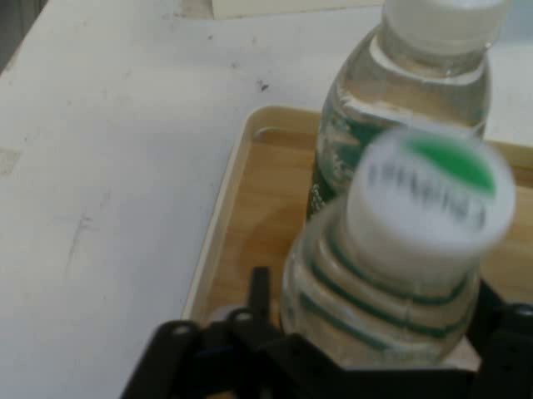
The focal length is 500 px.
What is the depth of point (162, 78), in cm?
36.3
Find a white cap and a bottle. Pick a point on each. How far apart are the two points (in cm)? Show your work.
White cap: pixel (437, 27), depth: about 13.4 cm
Bottle: pixel (417, 74), depth: about 15.0 cm
Offset in the image plane: about 0.9 cm
Depth offset = 15.0 - 13.4 = 1.6 cm
Distance = sqrt(offset in the image plane^2 + depth offset^2) = sqrt(0.9^2 + 1.6^2) = 1.8 cm
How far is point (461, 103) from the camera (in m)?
0.158
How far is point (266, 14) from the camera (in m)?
0.388
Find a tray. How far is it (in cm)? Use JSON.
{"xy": [261, 203], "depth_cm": 31.3}
